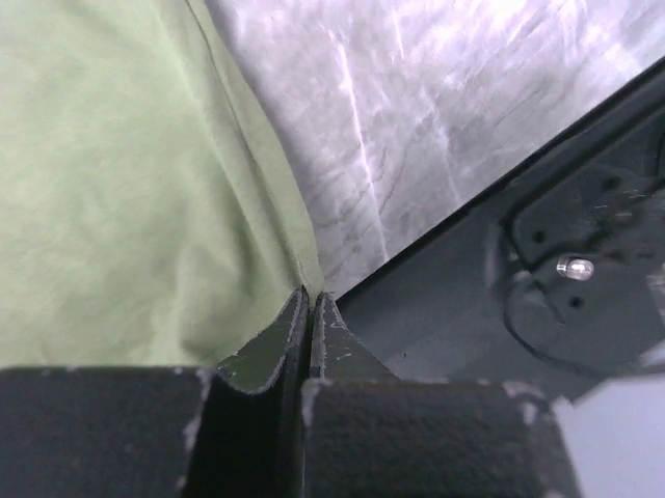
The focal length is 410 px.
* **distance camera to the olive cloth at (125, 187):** 16.1 centimeters
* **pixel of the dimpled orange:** Not in the image
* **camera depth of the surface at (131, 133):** 15.7 centimeters
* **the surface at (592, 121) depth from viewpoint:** 18.3 centimeters
